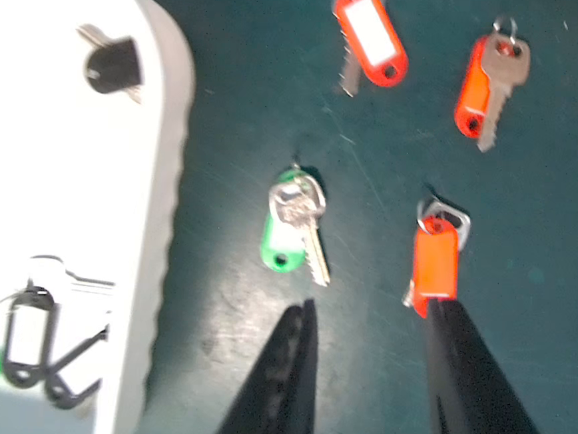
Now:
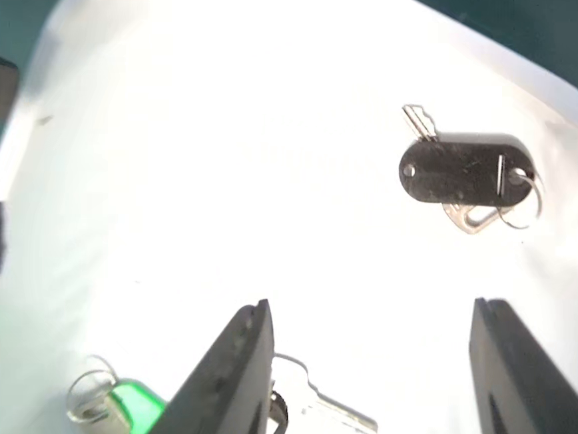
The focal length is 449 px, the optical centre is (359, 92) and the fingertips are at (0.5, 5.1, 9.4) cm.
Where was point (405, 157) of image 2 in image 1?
[87, 64]
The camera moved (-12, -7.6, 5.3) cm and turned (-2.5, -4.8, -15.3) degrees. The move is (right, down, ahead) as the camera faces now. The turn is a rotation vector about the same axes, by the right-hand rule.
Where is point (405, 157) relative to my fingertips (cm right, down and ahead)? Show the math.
Match in image 1: (87, 64)
Lens distortion: small
Corrected for the turn = (87, 64) rotated by (2.5, 4.8, 15.3) degrees = (153, -17)
Parallax in x = 153 - 405 = -252 px
Pixels from centre = 153 - 359 = -206 px
Depth = (focal length · move right - pixels from centre · move ahead) / parallax = (449 · (-12) - (-206) · 5.3) / (-252) = (-5388 - (-1091.8)) / (-252) = -4296.2 / (-252) = 17.0 cm
Right of the camera ≈ 1.8 cm
Down from the camera ≈ 2.3 cm
From the fingertips = (right, down, depth) - fingertips = (1.8, 2.3, 17.0) - (0.5, 5.1, 9.4) = (1.3, -2.8, 7.6) cm
Would closing now pinch that exact spot? no
